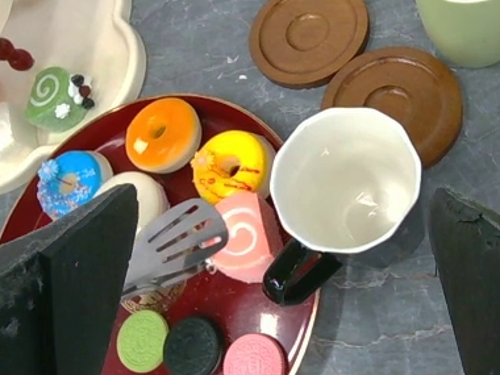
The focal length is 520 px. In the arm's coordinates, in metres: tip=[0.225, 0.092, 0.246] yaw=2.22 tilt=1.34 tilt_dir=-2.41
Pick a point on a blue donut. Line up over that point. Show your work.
Blue donut: at (71, 178)
Spot straight below the gripper: (399, 302)
Offset right in the picture ~ -0.266 m
Offset up in the picture ~ 0.114 m
Picture right, in the arm's axes = (cos(yaw), sin(yaw)) = (cos(2.22), sin(2.22)) = (-0.605, 0.797)
Picture up, in the arm's axes = (-sin(yaw), cos(yaw)) = (-0.797, -0.605)
Move = offset right * picture right + offset up * picture up = -0.266 * (-0.605, 0.797) + 0.114 * (-0.797, -0.605) = (0.070, -0.281) m
New position = tip + move = (0.225, 0.092) + (0.070, -0.281) = (0.295, -0.189) m
Length of the move = sqrt(0.070**2 + (-0.281)**2) = 0.290 m
Lined up before the move (within 0.02 m)? 0.290 >= 0.02, so no
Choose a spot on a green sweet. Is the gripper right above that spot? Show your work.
Green sweet: at (54, 112)
Spot straight below the gripper: (399, 302)
Offset right in the picture ~ -0.297 m
Offset up in the picture ~ 0.184 m
Picture right, in the arm's axes = (cos(yaw), sin(yaw)) = (cos(2.22), sin(2.22)) = (-0.605, 0.797)
Picture up, in the arm's axes = (-sin(yaw), cos(yaw)) = (-0.797, -0.605)
Move = offset right * picture right + offset up * picture up = -0.297 * (-0.605, 0.797) + 0.184 * (-0.797, -0.605) = (0.033, -0.348) m
New position = tip + move = (0.225, 0.092) + (0.033, -0.348) = (0.258, -0.256) m
Length of the move = sqrt(0.033**2 + (-0.348)**2) = 0.350 m
Lined up (within 0.02 m)? 0.350 >= 0.02, so no
